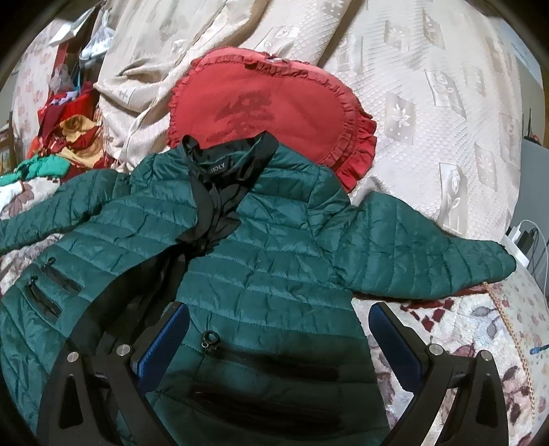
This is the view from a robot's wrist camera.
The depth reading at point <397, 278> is 27.4 cm.
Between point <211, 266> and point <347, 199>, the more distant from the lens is point <347, 199>.
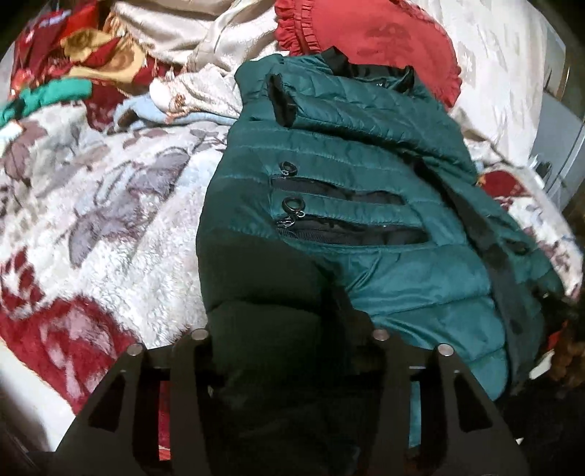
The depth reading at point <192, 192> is 16.5 cm.
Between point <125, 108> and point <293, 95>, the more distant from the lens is point <125, 108>.
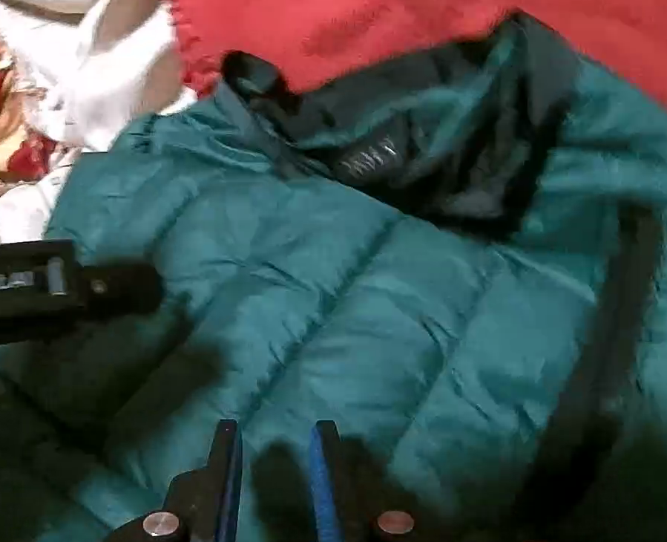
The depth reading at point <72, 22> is 33.0 cm.
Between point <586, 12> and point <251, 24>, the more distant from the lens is point <251, 24>.
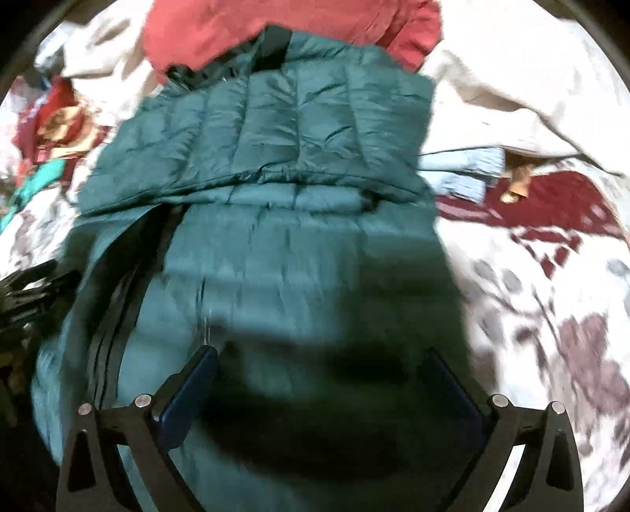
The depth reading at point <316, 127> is 17.1 cm.
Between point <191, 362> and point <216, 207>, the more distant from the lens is point <216, 207>.
